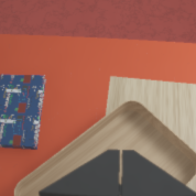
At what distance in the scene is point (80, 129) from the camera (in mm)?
505

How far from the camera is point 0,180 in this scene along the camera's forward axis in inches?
17.95

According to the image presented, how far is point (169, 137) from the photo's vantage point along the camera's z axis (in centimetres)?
47.8

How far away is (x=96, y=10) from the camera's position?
2012mm

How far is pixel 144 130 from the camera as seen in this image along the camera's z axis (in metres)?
0.498

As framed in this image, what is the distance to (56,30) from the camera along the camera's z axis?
75.25 inches

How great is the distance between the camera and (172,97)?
53.5 cm

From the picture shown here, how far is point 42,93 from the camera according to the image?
0.528m

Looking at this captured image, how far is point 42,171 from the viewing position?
1.465ft
